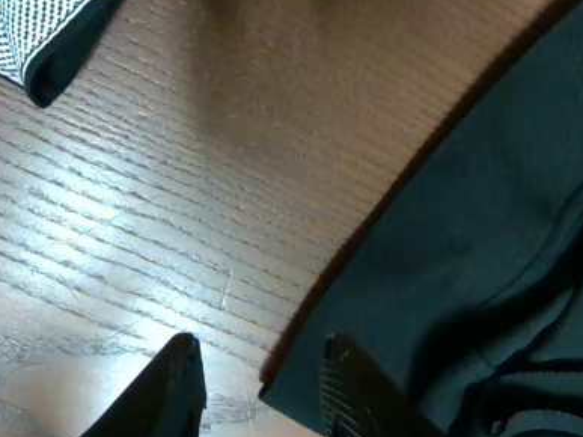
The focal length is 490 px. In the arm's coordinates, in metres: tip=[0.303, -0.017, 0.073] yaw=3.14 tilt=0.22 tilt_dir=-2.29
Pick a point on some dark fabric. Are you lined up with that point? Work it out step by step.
Dark fabric: at (535, 291)
Where the gripper would land: (225, 211)
Offset right in the picture ≈ 0.120 m
Offset up in the picture ≈ -0.034 m
Picture right, in the arm's axes = (cos(yaw), sin(yaw)) = (cos(3.14), sin(3.14)) = (-1.000, 0.002)
Picture up, in the arm's axes = (-sin(yaw), cos(yaw)) = (-0.002, -1.000)
Move = offset right * picture right + offset up * picture up = 0.120 * (-1.000, 0.002) + (-0.034) * (-0.002, -1.000) = (-0.120, 0.034) m
New position = tip + move = (0.303, -0.017) + (-0.120, 0.034) = (0.183, 0.017) m
Length of the move = sqrt((-0.120)^2 + 0.034^2) = 0.125 m
Lined up (within 0.02 m)? 0.125 >= 0.02, so no
